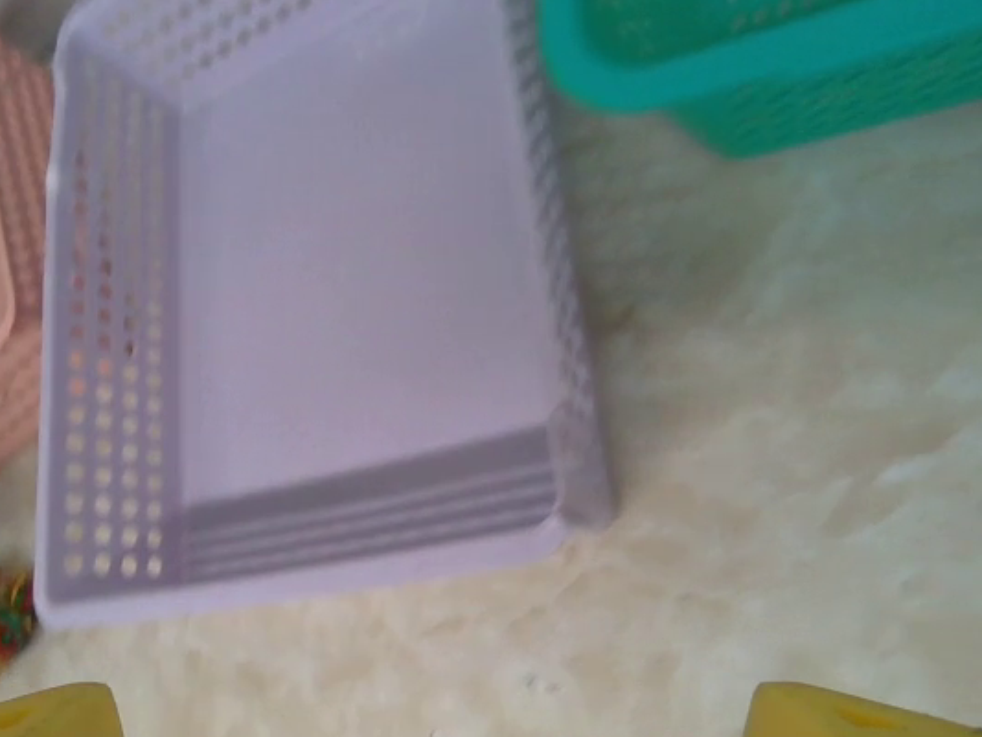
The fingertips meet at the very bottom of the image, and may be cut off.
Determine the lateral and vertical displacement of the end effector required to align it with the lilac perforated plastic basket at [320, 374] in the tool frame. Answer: Move 55 mm to the left and 56 mm down.
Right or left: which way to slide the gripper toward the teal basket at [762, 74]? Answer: For the teal basket at [762, 74], it's right.
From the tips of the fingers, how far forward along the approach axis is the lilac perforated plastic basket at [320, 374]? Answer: The lilac perforated plastic basket at [320, 374]: 282 mm.
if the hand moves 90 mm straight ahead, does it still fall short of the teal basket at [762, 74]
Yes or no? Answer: yes
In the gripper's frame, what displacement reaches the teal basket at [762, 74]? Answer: In the end effector's own frame, reaching the teal basket at [762, 74] takes a move of 86 mm to the right, 78 mm up and 138 mm forward.
